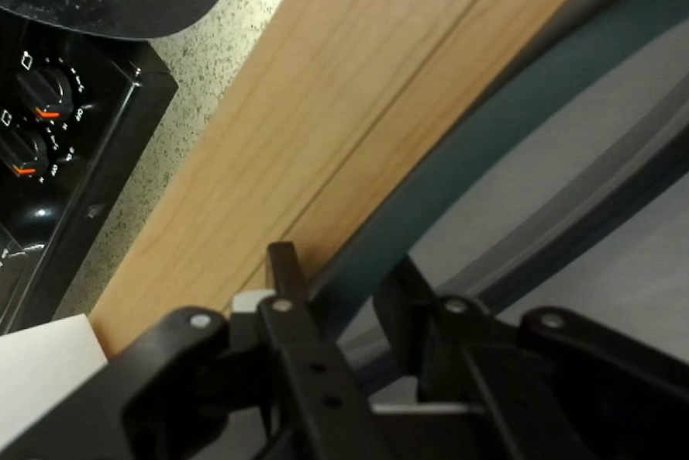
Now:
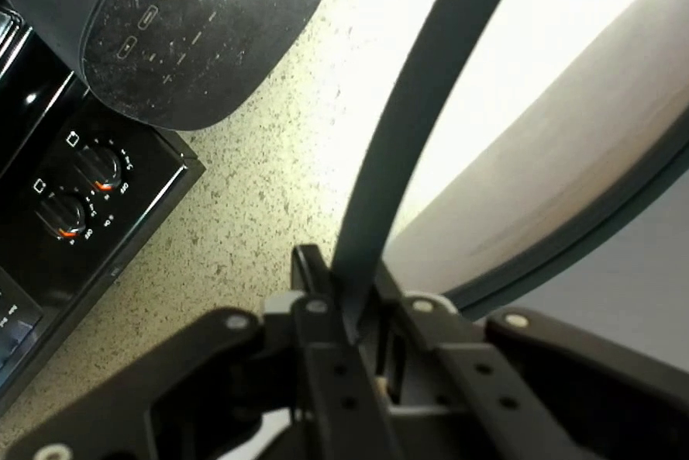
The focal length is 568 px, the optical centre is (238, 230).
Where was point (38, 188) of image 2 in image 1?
[5, 120]
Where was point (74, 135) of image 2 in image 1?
[27, 56]
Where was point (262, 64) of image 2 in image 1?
out of view
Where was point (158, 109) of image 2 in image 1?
[87, 11]
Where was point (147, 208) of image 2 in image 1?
[105, 137]
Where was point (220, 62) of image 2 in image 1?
out of view
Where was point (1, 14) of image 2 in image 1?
out of view
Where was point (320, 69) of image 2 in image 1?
out of view
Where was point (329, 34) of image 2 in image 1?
out of view
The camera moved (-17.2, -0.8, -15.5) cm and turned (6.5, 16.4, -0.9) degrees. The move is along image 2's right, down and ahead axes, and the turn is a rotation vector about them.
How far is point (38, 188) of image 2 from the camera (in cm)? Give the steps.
In image 1: (5, 120)
Lens distortion: small
Corrected for the turn = (5, 120) rotated by (-6.5, -16.4, 0.9) degrees = (-209, 167)
Disparity in x = -209 - 38 = -247 px
Pixels from centre = -209 - 238 = -447 px
Depth = (focal length * move right - pixels from centre * move ahead) / disparity = (568 * (-17.2) - (-447) * (-15.5)) / (-247) = (-9769.6 - 6928.5) / (-247) = -16698.1 / (-247) = 67.6 cm
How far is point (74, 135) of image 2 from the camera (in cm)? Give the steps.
In image 1: (27, 56)
Lens distortion: small
Corrected for the turn = (27, 56) rotated by (-6.5, -16.4, 0.9) degrees = (-173, 97)
Disparity in x = -173 - 74 = -247 px
Pixels from centre = -173 - 238 = -411 px
Depth = (focal length * move right - pixels from centre * move ahead) / disparity = (568 * (-17.2) - (-411) * (-15.5)) / (-247) = (-9769.6 - 6370.5) / (-247) = -16140.1 / (-247) = 65.3 cm
